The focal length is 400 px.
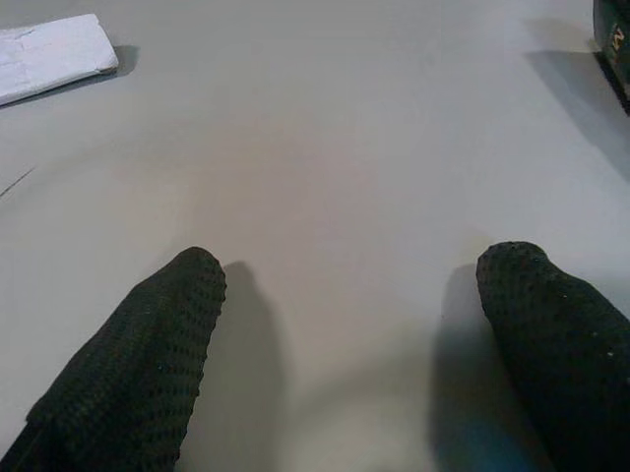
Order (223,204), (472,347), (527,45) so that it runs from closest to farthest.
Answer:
1. (472,347)
2. (223,204)
3. (527,45)

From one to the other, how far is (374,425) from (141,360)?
4.9 cm

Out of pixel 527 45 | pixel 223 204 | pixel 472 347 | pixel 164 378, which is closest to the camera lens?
pixel 164 378

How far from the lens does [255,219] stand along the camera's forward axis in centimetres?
11.9

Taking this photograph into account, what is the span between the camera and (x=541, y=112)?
14.5 centimetres

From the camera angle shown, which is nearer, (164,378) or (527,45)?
(164,378)

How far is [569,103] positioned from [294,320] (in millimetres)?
131

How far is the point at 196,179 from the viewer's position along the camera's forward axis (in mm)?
131

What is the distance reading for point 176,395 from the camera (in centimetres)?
6.8

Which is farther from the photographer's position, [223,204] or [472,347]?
[223,204]

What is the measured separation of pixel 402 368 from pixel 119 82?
16.5cm

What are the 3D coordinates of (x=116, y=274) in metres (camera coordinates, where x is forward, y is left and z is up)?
(0.110, 0.056, -0.010)

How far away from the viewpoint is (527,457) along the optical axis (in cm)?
7.7

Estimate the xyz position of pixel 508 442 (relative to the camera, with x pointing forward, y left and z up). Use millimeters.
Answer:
(79, -38, -41)

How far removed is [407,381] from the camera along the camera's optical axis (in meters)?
0.088

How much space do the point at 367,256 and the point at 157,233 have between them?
0.202 ft

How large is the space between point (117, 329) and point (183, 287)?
0.015m

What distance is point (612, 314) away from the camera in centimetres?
6.2

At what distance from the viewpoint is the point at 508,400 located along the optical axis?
84mm

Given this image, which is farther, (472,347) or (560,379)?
(472,347)

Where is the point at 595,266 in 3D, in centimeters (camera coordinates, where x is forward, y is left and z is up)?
(10.4, -7.2, -0.8)

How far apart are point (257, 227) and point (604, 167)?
4.38 inches

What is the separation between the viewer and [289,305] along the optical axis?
10.1 centimetres
